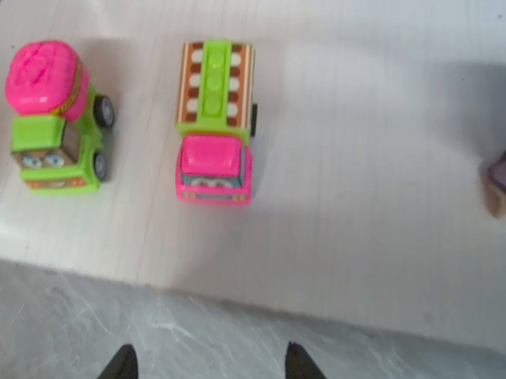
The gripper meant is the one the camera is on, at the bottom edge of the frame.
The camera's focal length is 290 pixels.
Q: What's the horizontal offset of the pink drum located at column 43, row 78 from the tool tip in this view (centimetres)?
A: From here, 5.9 centimetres to the left.
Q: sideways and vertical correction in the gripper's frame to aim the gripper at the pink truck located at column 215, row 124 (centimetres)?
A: Move the gripper 0.1 centimetres to the right and 6.5 centimetres up.
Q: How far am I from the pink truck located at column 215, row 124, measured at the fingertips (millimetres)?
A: Approximately 71 millimetres.
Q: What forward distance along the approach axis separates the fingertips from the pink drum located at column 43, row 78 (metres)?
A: 0.045 metres in the pointing direction.
